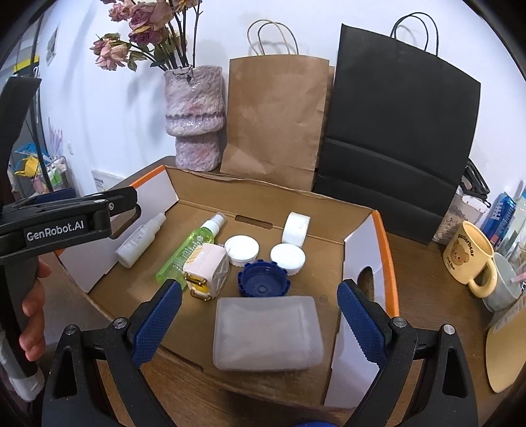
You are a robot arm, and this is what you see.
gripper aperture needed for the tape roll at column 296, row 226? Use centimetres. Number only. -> 2.8
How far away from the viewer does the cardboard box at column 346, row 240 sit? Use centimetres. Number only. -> 26.8
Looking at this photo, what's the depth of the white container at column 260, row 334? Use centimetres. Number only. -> 13.8
